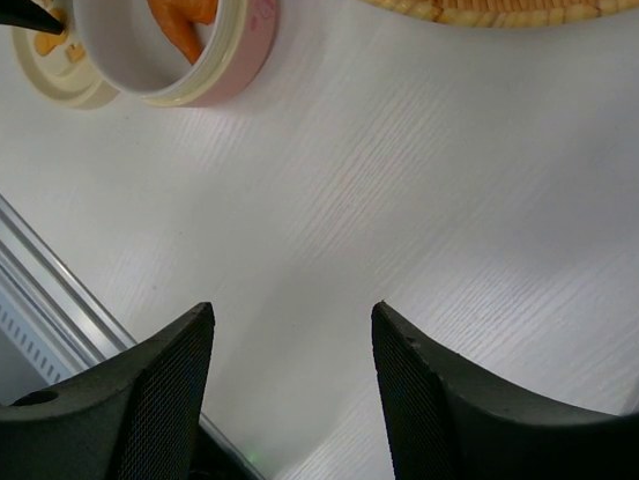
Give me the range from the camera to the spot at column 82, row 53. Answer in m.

Around 0.322 m.

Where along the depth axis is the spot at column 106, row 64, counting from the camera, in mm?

Roughly 270 mm.

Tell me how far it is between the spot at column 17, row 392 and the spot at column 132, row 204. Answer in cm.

28.5 cm

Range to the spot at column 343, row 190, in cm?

It's about 28.1 cm away.

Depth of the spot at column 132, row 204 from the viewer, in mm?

353 mm from the camera.

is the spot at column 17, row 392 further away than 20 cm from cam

Yep

